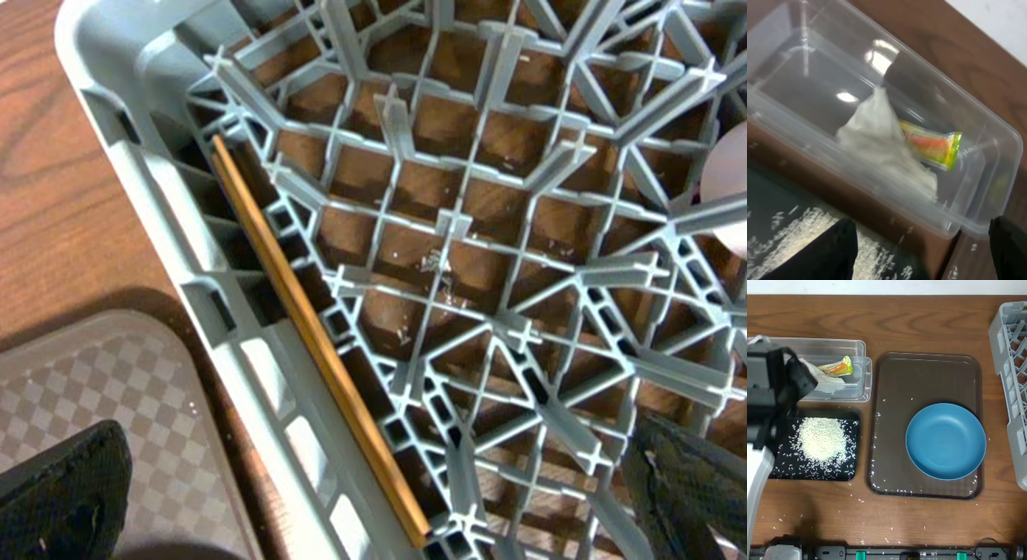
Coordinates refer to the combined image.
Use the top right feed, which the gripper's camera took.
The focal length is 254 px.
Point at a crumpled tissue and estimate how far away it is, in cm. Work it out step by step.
Pixel: (881, 144)
Endpoints: (855, 110), (936, 178)
Apparent size = √((936 - 855)² + (178 - 110)²) = 106 px
Real size ≈ 12.4 cm
Depth = focal length × real size / apparent size = 254 × 12.4 / 106 = 29.7 cm
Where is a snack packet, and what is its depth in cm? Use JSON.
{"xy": [931, 148], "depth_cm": 34.4}
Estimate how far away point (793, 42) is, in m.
0.318
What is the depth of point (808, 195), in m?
0.291
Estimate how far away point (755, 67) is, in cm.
28.9
